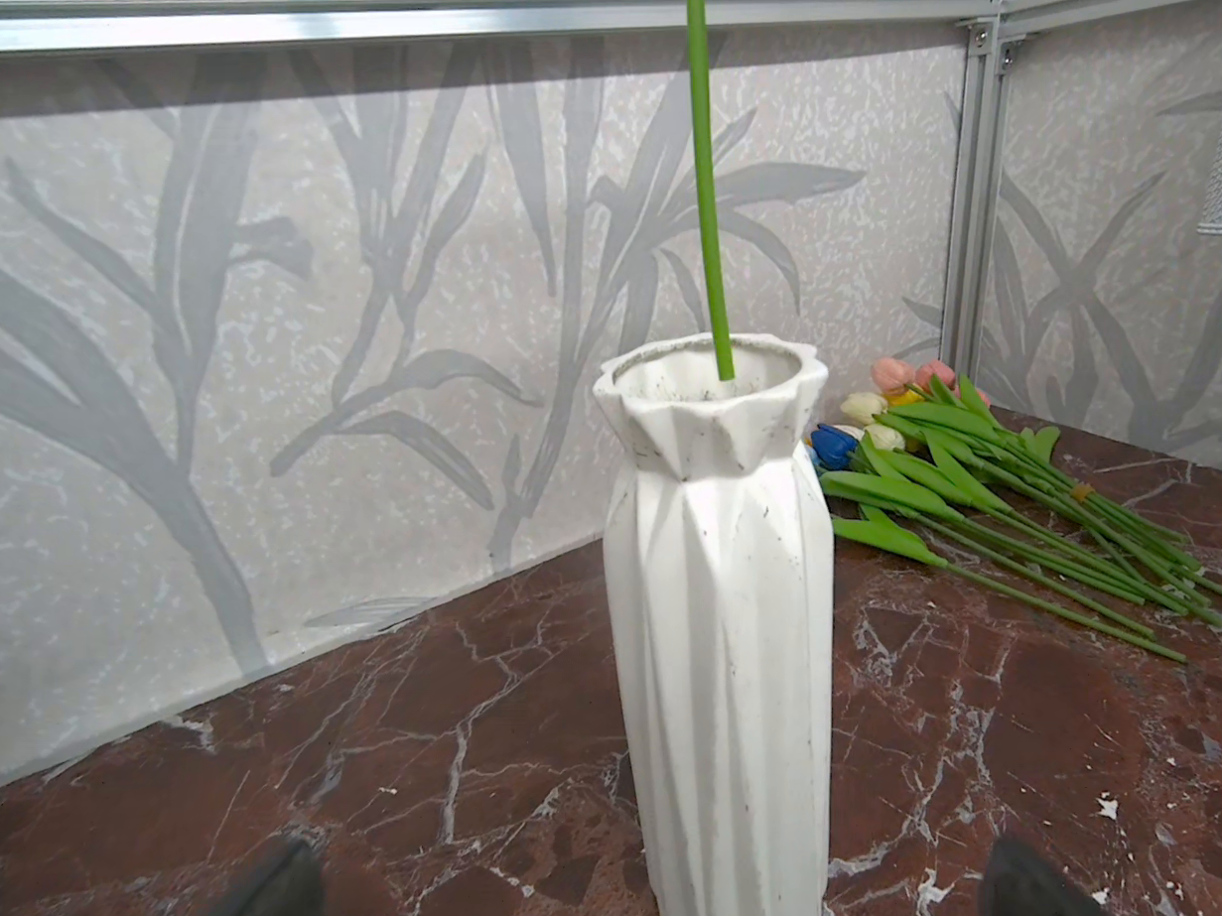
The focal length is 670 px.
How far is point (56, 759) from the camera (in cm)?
44.9
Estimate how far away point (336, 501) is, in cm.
52.2
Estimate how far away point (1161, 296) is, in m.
0.650
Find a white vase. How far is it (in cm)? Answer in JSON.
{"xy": [716, 517], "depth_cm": 19.7}
